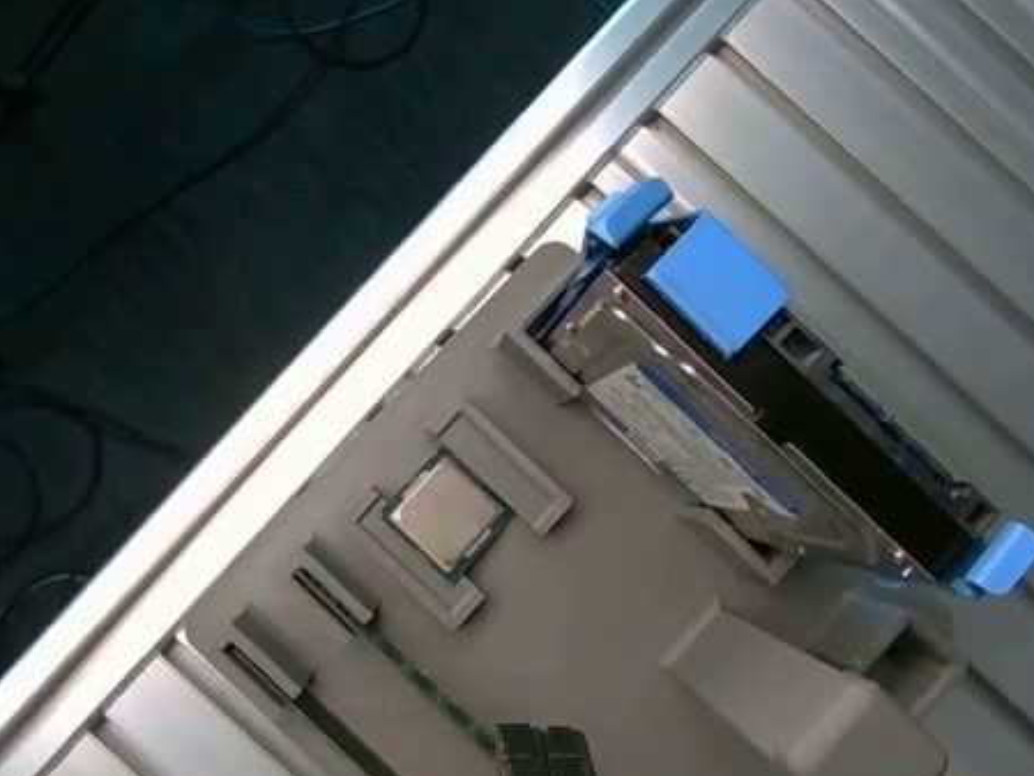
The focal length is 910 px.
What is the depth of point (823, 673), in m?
0.23
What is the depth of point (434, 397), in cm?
34.6
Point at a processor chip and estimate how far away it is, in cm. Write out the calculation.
Pixel: (445, 512)
Edges: (410, 480), (483, 547)
Apparent span = √((483 − 410)² + (547 − 480)²) = 99 px
Physical span ≈ 3.7 cm
Distance = focal length × physical span ÷ apparent span = 910 × 3.7 ÷ 99 = 34.0 cm
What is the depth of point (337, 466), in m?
0.35
